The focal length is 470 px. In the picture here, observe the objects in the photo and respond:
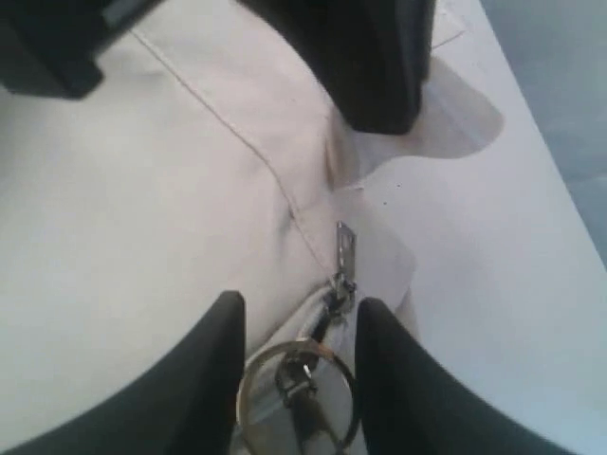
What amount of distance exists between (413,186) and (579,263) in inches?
8.44

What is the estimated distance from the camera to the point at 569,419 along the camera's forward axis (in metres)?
0.468

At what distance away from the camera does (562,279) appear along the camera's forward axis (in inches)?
19.14

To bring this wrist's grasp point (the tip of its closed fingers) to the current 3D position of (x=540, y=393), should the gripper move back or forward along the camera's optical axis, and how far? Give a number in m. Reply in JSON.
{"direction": "forward", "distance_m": 0.339}

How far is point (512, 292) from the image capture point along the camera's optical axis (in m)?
0.461

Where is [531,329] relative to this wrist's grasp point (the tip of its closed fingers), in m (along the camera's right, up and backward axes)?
(0.226, -0.088, -0.344)

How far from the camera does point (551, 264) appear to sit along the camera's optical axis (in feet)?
1.584

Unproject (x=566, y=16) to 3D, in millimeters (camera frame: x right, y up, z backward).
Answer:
(271, 196, -483)

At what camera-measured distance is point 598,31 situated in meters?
0.463

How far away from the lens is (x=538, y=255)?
0.478 metres

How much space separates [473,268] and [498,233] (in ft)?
0.153

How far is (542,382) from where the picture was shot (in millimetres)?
461

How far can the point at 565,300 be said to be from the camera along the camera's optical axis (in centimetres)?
48.4

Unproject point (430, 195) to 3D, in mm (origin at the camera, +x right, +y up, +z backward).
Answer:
(120, 11, -439)

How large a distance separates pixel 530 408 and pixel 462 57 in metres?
0.348

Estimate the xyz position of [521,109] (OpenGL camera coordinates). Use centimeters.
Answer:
(22.8, 10.2, -49.2)

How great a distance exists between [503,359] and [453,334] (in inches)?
2.41

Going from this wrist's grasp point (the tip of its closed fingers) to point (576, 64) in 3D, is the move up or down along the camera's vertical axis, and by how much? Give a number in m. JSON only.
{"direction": "up", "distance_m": 0.182}

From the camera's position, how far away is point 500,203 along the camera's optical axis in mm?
468

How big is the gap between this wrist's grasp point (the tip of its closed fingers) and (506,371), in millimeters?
401

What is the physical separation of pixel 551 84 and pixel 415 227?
0.839ft

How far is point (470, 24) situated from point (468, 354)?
327 millimetres
